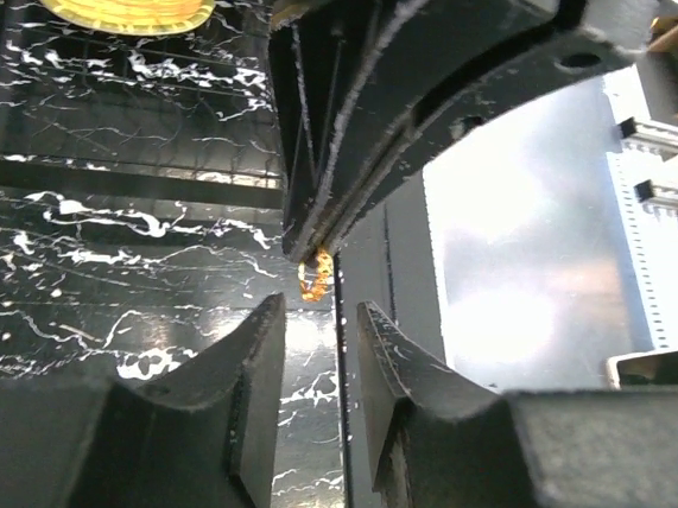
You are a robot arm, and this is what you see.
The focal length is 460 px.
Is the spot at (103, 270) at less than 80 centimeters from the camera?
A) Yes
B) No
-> A
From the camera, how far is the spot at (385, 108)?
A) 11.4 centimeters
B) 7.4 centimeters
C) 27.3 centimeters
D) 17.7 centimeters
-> A
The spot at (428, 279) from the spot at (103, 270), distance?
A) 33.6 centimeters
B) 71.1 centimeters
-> A
